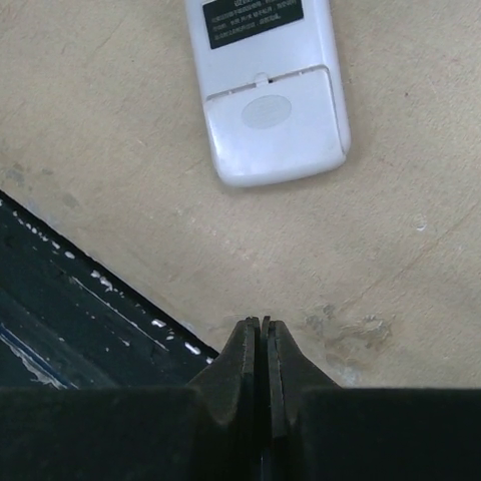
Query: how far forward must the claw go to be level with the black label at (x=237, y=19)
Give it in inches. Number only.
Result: 3.4
